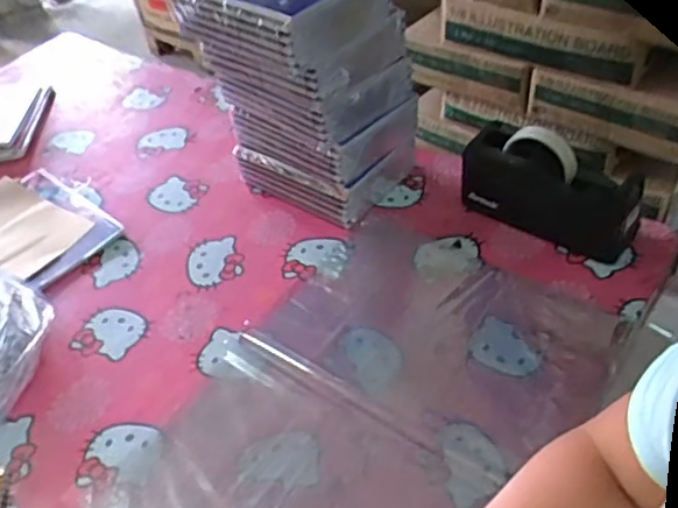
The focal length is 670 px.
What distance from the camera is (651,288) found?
0.73m

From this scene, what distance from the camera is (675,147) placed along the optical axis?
153.5 cm

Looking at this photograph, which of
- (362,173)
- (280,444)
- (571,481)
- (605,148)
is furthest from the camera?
(605,148)

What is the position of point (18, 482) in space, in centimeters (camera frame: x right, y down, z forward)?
(-31.1, 22.2, 64.8)

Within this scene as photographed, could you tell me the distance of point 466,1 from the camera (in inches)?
66.16

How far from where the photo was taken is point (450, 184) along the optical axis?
2.963 feet

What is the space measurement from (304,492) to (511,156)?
435 millimetres

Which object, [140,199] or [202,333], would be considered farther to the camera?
[140,199]

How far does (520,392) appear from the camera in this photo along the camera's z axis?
2.185 feet

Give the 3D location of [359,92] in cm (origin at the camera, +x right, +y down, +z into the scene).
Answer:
(2.4, -19.1, 79.1)

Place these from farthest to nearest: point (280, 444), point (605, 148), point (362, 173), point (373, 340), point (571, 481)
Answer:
point (605, 148)
point (362, 173)
point (373, 340)
point (280, 444)
point (571, 481)

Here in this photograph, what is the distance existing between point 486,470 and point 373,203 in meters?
0.39

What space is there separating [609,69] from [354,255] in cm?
104.7

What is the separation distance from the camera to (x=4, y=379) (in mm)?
703

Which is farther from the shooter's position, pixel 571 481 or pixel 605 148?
pixel 605 148

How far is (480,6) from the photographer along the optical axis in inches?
64.90

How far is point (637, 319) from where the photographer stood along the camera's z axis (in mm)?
714

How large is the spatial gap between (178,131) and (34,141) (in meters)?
0.23

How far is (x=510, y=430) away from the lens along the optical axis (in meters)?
0.64

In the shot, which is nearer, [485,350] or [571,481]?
[571,481]

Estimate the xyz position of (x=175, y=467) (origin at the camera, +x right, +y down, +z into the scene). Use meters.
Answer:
(-0.159, 0.207, 0.649)

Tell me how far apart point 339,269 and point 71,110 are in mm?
616

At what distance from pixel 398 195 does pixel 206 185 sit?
0.28 m
